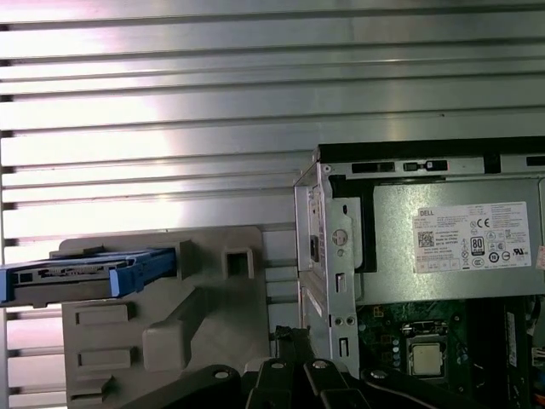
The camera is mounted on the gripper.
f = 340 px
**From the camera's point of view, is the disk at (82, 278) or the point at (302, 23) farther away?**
point at (302, 23)

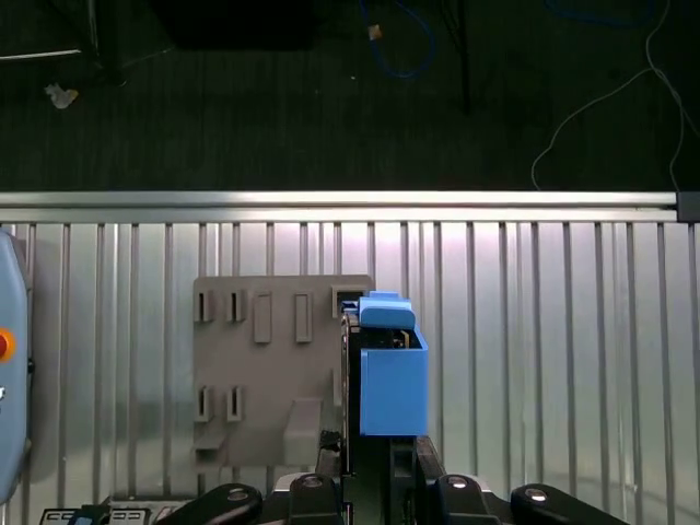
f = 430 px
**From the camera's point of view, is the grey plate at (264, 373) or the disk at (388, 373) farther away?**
grey plate

